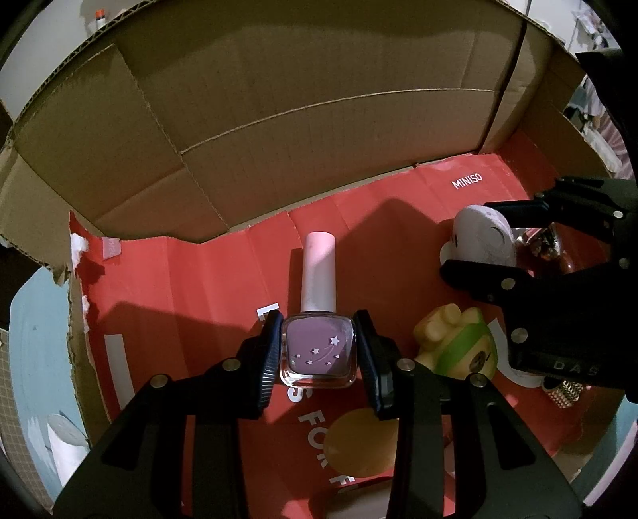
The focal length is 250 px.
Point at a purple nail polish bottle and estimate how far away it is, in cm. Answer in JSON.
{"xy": [318, 349], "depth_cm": 10.0}
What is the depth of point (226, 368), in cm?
7.3
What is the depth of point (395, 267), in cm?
13.6
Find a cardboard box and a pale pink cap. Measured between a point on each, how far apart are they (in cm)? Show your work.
Cardboard box: at (279, 120), depth ≈ 9.8 cm
Pale pink cap: at (319, 276), depth ≈ 11.9 cm
Difference in the image plane ≈ 7.2 cm
Depth difference = 11.9 - 9.8 = 2.1 cm
Distance = √(difference in the image plane² + depth difference²) = √(7.2² + 2.1²) = 7.5 cm
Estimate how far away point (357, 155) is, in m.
0.136
